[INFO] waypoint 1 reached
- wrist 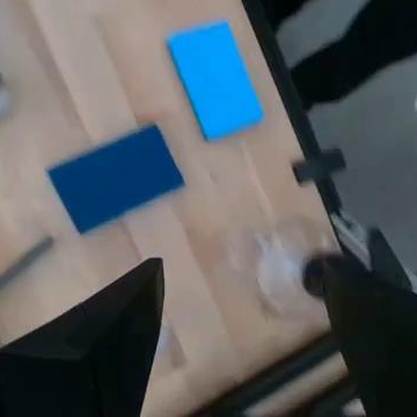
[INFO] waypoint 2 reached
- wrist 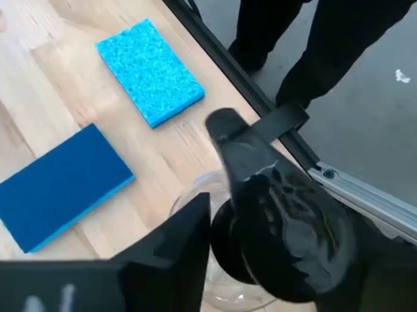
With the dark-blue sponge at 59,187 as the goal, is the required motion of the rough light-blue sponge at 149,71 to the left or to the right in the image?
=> Left.
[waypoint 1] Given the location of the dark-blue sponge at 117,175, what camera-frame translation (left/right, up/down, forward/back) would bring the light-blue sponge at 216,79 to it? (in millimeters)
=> Left 88 mm / down 95 mm / back 27 mm.
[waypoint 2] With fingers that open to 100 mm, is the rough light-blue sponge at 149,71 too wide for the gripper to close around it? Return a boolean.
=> False
